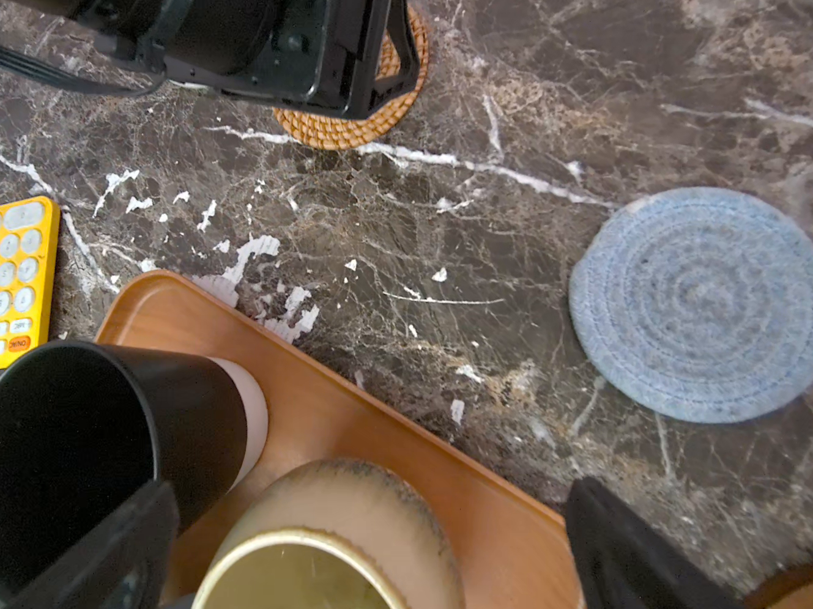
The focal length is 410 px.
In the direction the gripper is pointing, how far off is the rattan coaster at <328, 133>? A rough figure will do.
20 cm
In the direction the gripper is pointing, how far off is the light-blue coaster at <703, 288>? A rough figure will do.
11 cm
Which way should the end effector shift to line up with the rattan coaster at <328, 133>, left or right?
left
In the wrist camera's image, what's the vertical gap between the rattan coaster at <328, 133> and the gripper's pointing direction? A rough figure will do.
up by 4 cm
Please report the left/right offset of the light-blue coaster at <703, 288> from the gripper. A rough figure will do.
right by 16 cm
